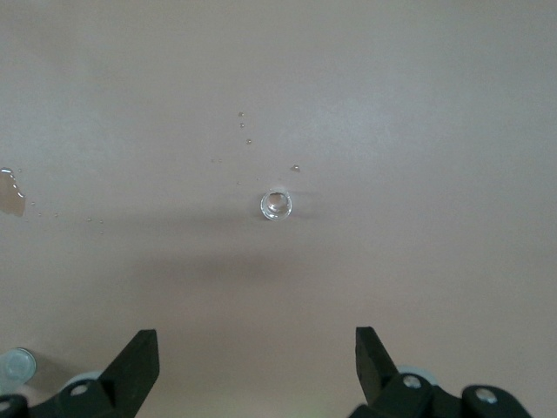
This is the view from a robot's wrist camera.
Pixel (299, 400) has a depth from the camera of 66.6 cm.
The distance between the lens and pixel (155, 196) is 61.9 cm.
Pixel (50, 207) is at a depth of 63.1 cm.
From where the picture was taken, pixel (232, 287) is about 63.8 cm away.
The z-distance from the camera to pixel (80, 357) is 67.4 cm.
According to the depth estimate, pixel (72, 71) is 59.1 cm from the camera.
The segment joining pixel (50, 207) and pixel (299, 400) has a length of 60.9 cm.
